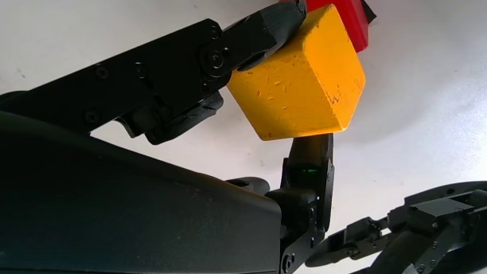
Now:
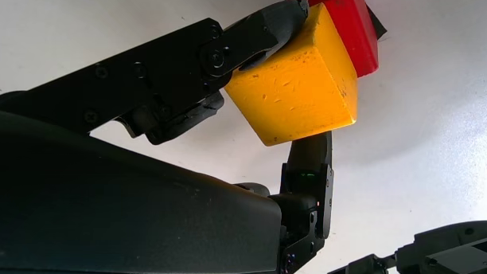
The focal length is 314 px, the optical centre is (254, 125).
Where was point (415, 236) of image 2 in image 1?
[405, 199]
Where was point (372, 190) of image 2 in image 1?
[367, 165]
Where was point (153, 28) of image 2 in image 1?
[168, 17]
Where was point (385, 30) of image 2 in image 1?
[375, 16]
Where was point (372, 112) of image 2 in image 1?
[366, 91]
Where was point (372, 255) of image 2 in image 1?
[368, 218]
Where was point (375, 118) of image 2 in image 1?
[369, 96]
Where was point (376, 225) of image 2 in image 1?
[371, 198]
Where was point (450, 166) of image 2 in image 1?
[436, 139]
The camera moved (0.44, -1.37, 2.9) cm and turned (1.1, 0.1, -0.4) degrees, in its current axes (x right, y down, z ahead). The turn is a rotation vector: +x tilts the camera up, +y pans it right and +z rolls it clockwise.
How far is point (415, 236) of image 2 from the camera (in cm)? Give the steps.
Same point in image 1: (405, 199)
Lens distortion: small
Corrected for the turn = (405, 199) rotated by (-1.1, -0.1, 0.4) degrees = (404, 206)
Disparity in y = 206 − 236 = -30 px
Pixels from centre = 206 − 125 = 81 px
Depth = (focal length × move down − pixels from centre × move ahead) / disparity = (314 × (-1.37) − 81 × 2.9) / (-30) = (-430.18 − 234.9) / (-30) = -665.08 / (-30) = 22.2 cm
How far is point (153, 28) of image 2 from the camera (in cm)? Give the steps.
Same point in image 1: (168, 17)
Lens distortion: small
Corrected for the turn = (168, 17) rotated by (-1.1, -0.1, 0.4) degrees = (169, 23)
Disparity in x = 169 − 153 = 16 px
Pixels from centre = 169 − 254 = -85 px
Depth = (focal length × move right − pixels from centre × move ahead) / disparity = (314 × 0.44 − (-85) × 2.9) / 16 = (138.16 − (-246.5)) / 16 = 384.66 / 16 = 24.0 cm
